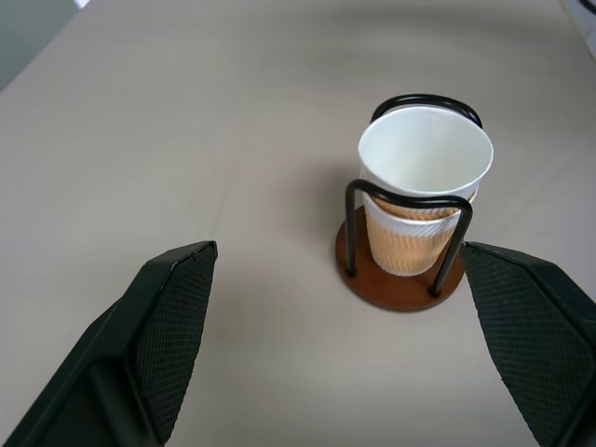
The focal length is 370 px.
**Question:** How far does the point at (21, 83) lie from the point of view of this shot, in centimeters? Answer in a sentence.
**Answer:** It's 50.5 cm away.

**Question:** What is the distance between the camera and the point at (188, 311), in centimeters? Answer in a sentence.
**Answer:** The depth is 8.2 cm.

**Question:** Say which is more distant from the camera: the point at (539, 202) or the point at (505, 354). Answer in a sentence.
**Answer:** The point at (539, 202) lies farther out.

**Question:** Check whether the point at (556, 313) lies at a greater depth than the point at (326, 232). Reply YES or NO.
**Answer:** NO

**Question:** 17 cm — is the point at (193, 227) closer than that to the camera? Reply YES or NO.
**Answer:** NO

**Question:** What is the Euclidean distance between the point at (556, 313) and the point at (326, 232), in centimeters? Tell me briefly.
**Answer:** About 24.1 cm apart.

